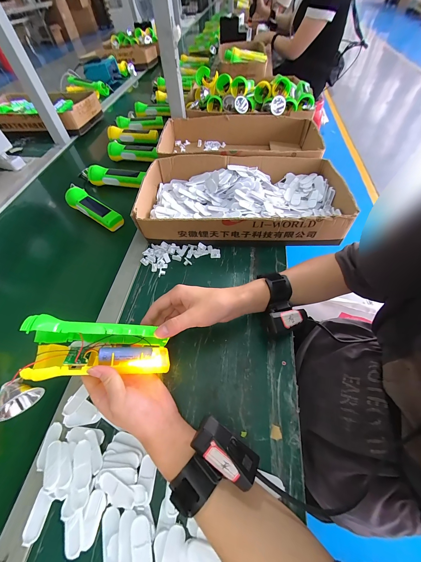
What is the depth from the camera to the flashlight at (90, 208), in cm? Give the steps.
Edges: (66, 190), (122, 226)
Actual size across the view ≈ 16.3 cm
Size in pixels = sqrt((122 - 66)^2 + (226 - 190)^2) = 67 px
Focal length ≈ 220 px
Depth = focal length * actual size / size in pixels = 220 * 16.3 / 67 = 53.5 cm
